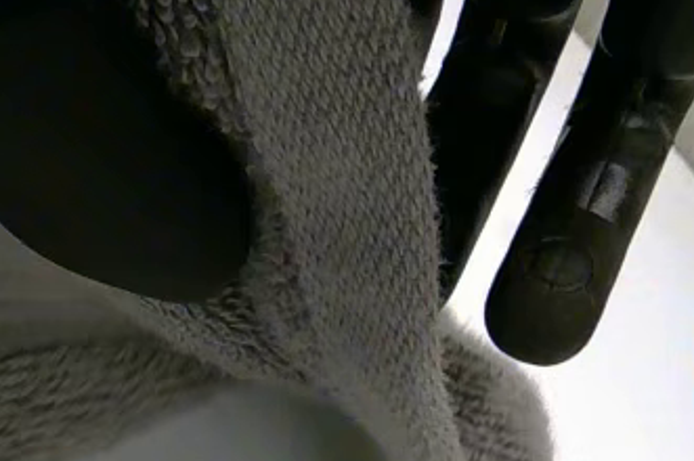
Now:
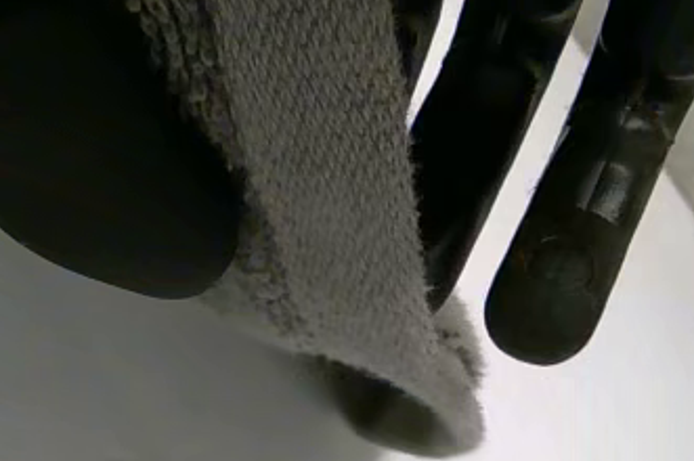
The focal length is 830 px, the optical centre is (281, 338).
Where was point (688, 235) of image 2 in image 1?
out of view
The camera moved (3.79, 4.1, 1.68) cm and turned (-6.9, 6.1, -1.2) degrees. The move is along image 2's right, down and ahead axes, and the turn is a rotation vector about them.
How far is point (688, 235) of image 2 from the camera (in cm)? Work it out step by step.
In image 1: out of view, so can't triangulate
Estimated depth ≈ 55.6 cm
